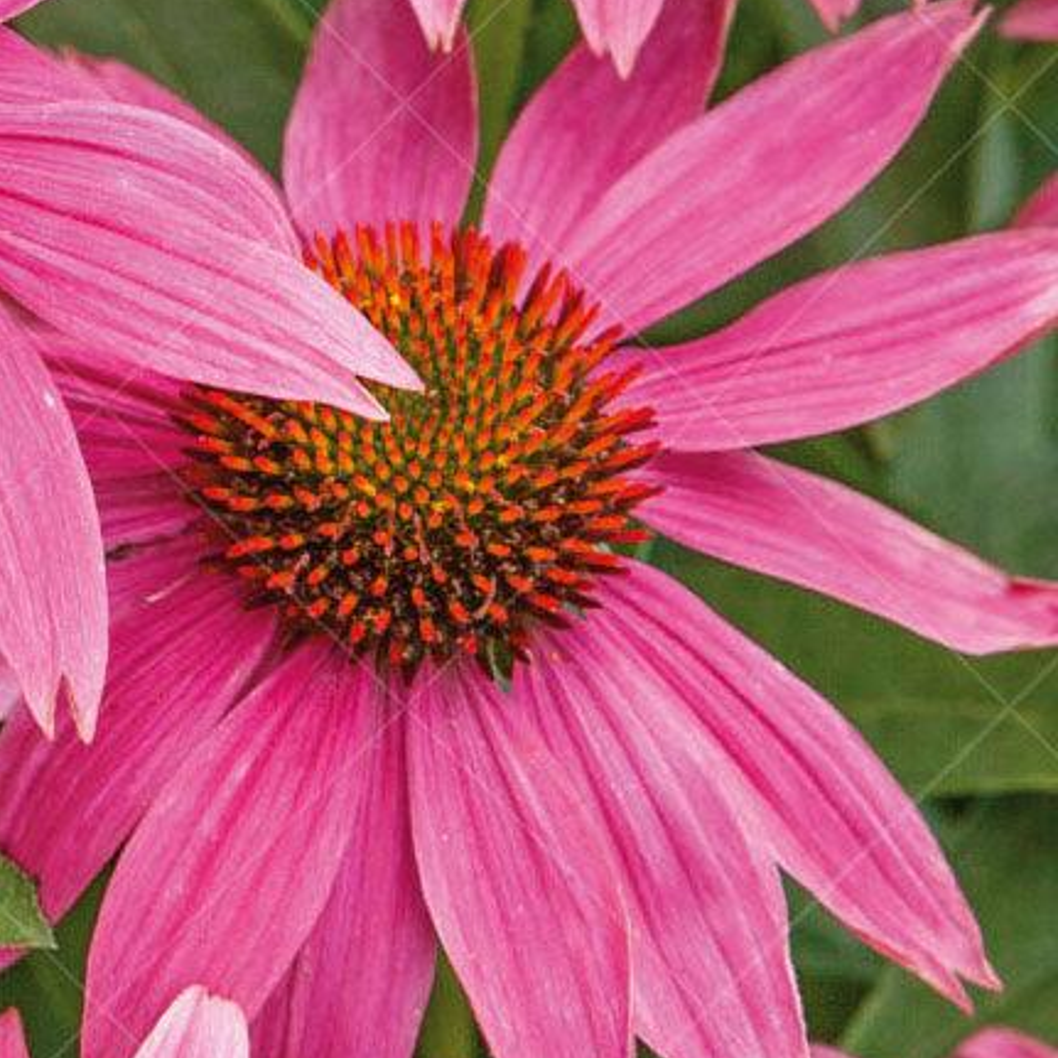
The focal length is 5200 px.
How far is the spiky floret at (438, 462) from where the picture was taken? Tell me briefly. 38.4 cm from the camera.
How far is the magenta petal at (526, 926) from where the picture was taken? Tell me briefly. 37.2 cm from the camera.
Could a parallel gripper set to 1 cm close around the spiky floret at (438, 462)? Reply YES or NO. NO
